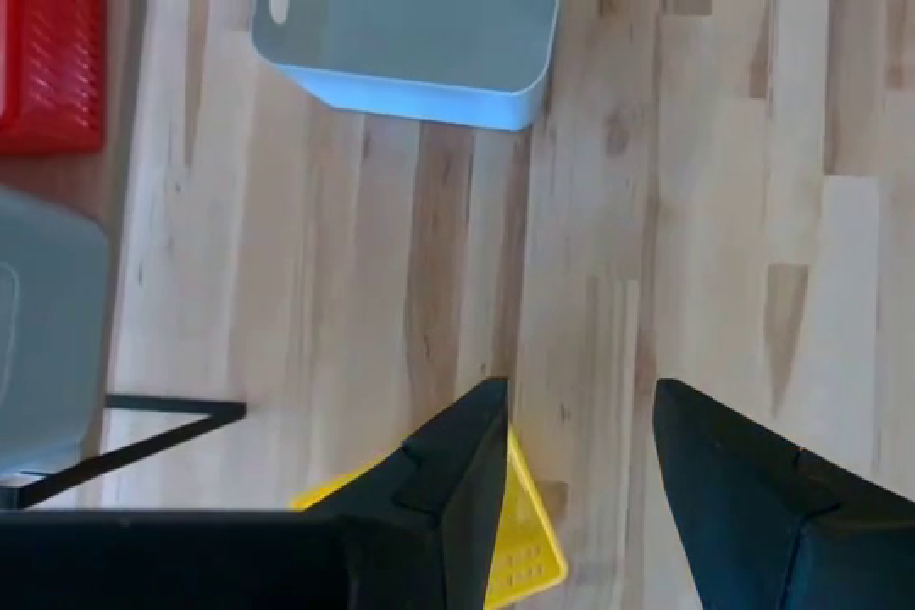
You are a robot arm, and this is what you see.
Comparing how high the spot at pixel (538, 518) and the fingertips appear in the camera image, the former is lower.
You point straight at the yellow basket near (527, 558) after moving 0.8 inches left and 9.5 inches down.
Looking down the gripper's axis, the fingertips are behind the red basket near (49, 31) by 7.0 inches.
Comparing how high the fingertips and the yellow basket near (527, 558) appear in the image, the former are higher.
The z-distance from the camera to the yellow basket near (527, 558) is 15.2 inches.
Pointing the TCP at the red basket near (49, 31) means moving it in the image up.
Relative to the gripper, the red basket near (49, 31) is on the left.
